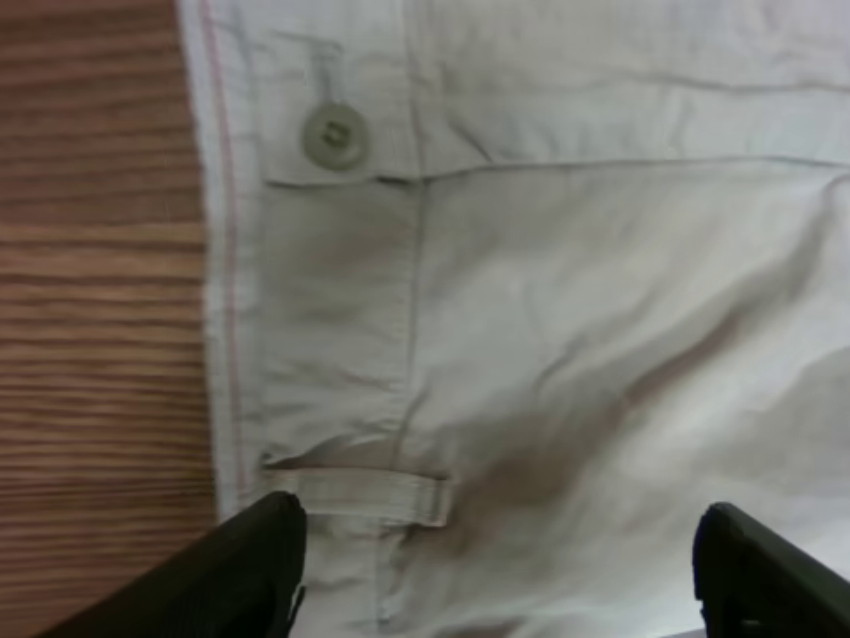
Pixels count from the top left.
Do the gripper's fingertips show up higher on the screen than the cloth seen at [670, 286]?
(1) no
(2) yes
(1) no
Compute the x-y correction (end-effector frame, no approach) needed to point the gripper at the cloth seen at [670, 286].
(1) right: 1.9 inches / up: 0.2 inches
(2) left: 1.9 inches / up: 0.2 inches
(1) right: 1.9 inches / up: 0.2 inches
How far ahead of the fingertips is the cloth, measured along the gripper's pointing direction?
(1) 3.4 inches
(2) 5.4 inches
(1) 3.4 inches
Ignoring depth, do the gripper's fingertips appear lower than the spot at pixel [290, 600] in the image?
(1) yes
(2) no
(2) no
